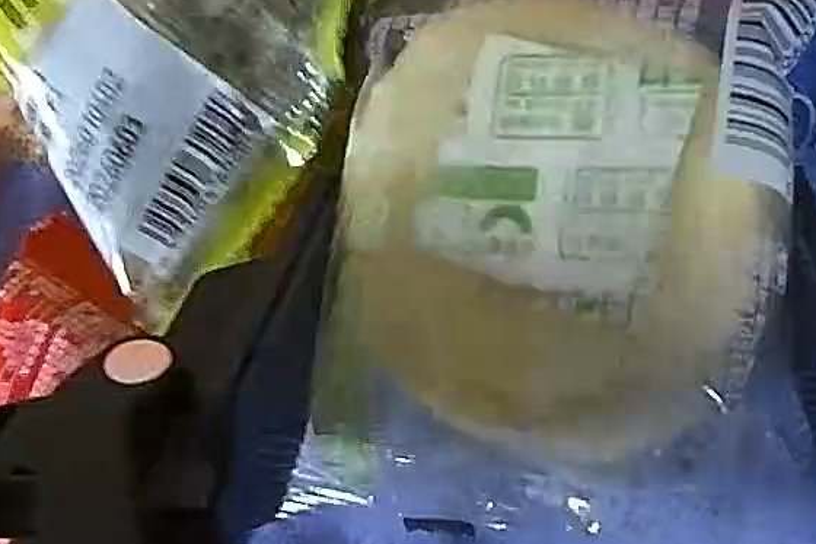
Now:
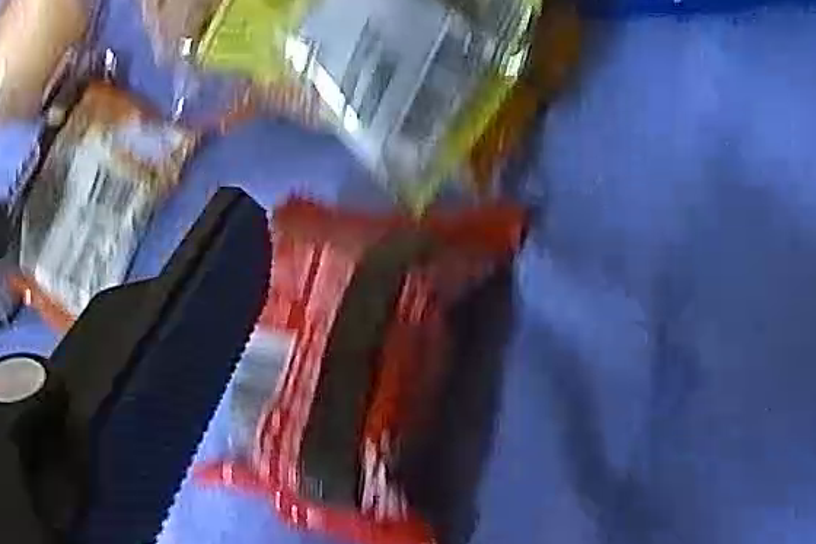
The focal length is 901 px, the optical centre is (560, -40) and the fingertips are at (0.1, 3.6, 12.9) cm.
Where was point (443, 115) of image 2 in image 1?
[199, 209]
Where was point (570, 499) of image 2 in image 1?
out of view
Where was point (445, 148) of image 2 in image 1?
[202, 248]
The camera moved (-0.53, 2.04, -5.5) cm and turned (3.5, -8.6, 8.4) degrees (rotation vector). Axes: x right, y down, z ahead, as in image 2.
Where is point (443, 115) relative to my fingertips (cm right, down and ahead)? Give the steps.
Same point in image 1: (199, 209)
Lens distortion: too large to triangulate
Estimated depth ≈ 17.5 cm
Right of the camera = (x − centre x) × depth / focal length = (443 − 560) × 17.5 / 901 = -2.3 cm
Down from the camera = (y − centre y) × depth / focal length = (115 − (-40)) × 17.5 / 901 = 3.0 cm
From the fingertips = (right, down, depth) − fingertips = (-2.3, 3.0, 17.5) − (0.1, 3.6, 12.9) = (-2.4, -0.6, 4.6) cm
Is that point where the fingertips would close? no
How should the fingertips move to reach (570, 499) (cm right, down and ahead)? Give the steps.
Same point in image 1: out of view, so can't triangulate
Estimated depth ≈ 14.3 cm
Right of the camera ≈ 0.2 cm
Down from the camera ≈ 9.8 cm
From the fingertips = (right, down, depth) − fingertips = (0.2, 9.8, 14.3) − (0.1, 3.6, 12.9) = (0.1, 6.2, 1.4) cm
Is that point where the fingertips would close? no
